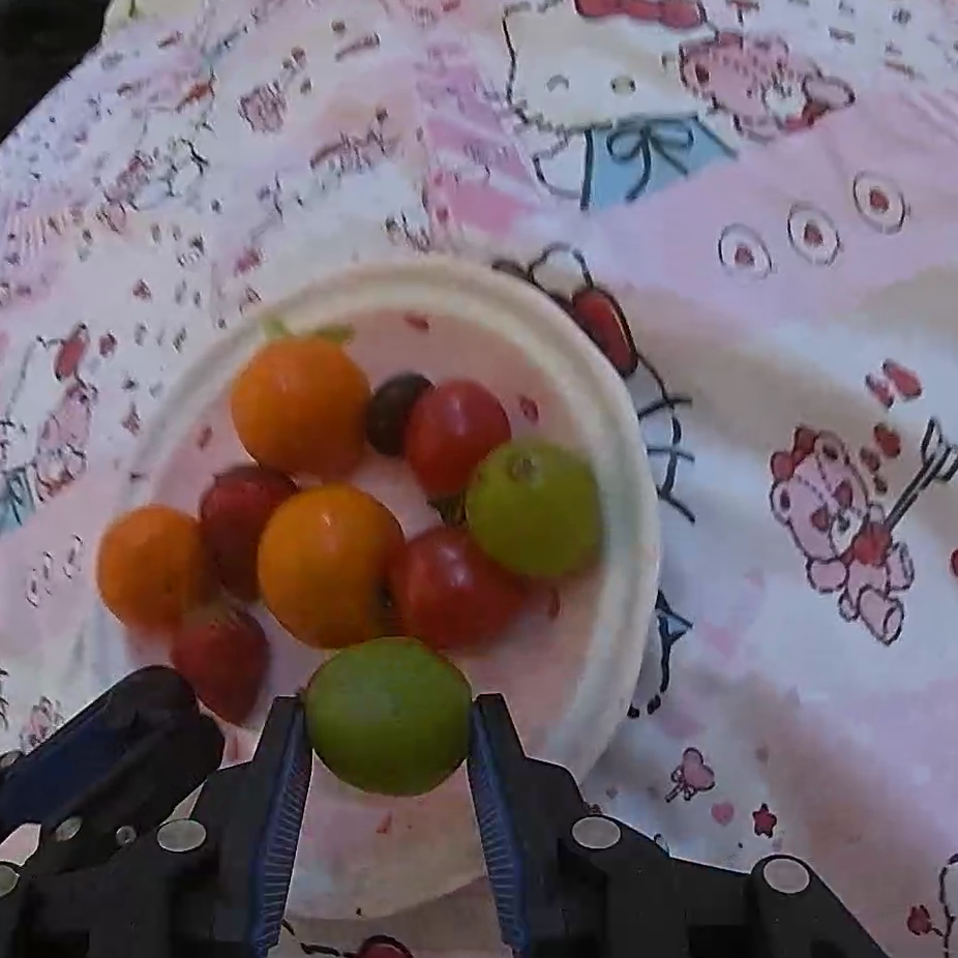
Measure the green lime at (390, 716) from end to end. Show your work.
Real size ≈ 3.0 cm
Endpoints: (308, 716), (468, 716)
Apparent size = 468 − 308 = 160 px
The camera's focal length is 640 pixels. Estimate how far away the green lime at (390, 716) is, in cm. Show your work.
Depth = focal length × real size / apparent size = 640 × 3.0 / 160 = 12.0 cm
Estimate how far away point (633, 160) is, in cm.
15.6
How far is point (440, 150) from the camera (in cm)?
18.5
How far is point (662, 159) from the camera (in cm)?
14.9
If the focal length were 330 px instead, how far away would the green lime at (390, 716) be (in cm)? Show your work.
Depth = focal length × real size / apparent size = 330 × 3.0 / 160 = 6.2 cm
